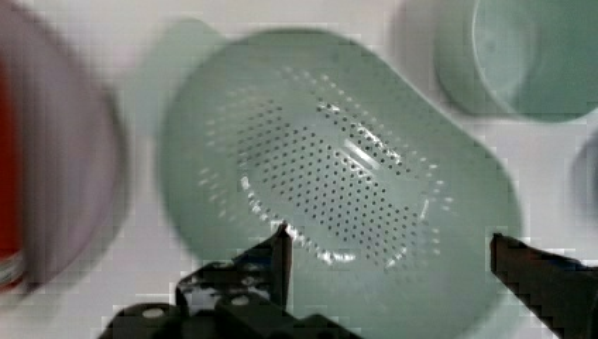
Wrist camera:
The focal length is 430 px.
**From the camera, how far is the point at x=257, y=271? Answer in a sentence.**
The point at x=257, y=271 has a depth from the camera of 12.2cm.

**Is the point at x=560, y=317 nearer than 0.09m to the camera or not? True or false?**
false

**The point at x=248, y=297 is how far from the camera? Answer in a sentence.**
The range from the camera to the point at x=248, y=297 is 10.4cm.

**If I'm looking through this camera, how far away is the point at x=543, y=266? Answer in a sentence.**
From where the picture was taken, the point at x=543, y=266 is about 13.8cm away.

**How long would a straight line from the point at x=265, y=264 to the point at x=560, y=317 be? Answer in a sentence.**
The Euclidean distance from the point at x=265, y=264 to the point at x=560, y=317 measures 8.8cm.

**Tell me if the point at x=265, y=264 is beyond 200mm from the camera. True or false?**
false

